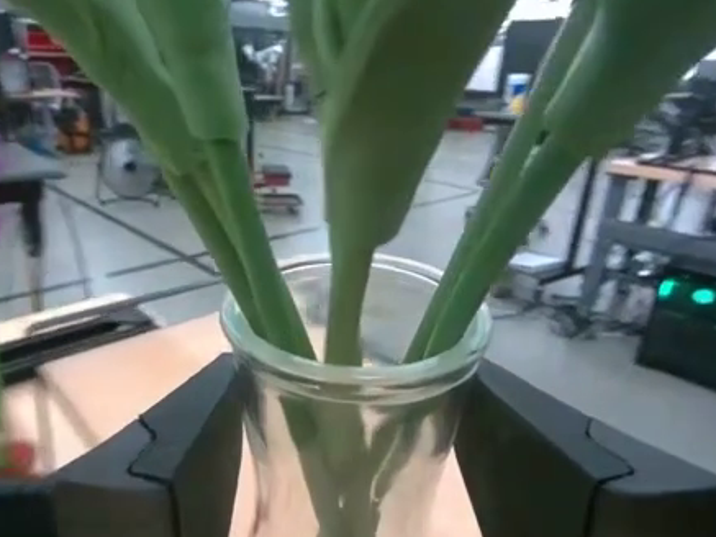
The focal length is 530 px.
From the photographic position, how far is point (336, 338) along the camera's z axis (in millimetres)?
90

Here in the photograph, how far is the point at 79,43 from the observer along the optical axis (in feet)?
0.214

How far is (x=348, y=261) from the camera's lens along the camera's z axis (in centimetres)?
8.2

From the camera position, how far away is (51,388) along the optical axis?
35.4 cm

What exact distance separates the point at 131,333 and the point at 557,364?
225.5 centimetres

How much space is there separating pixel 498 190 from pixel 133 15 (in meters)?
0.055

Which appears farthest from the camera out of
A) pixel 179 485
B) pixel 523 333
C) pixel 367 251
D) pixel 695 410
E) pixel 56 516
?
pixel 523 333

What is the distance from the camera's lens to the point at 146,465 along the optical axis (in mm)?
58

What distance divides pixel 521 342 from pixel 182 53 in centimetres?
279.6

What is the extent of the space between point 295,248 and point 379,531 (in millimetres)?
3806

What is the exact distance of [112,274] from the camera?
3.044 m

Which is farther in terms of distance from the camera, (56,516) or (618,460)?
(618,460)

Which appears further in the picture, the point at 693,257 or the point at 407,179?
the point at 693,257

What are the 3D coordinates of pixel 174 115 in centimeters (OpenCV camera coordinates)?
(-2.6, -2.2, 7.2)

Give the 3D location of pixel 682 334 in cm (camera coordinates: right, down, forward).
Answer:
(142.6, 29.7, 251.7)

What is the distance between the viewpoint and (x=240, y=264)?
84 mm

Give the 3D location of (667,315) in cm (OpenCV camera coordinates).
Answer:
(138.4, 21.3, 255.6)

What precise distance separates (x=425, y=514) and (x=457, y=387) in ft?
0.104

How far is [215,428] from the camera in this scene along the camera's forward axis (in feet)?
0.241

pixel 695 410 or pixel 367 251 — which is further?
pixel 695 410

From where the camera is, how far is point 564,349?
8.846 feet

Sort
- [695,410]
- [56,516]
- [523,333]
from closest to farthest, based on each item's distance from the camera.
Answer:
[56,516] < [695,410] < [523,333]

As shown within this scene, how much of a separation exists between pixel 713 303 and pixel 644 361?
0.382 meters
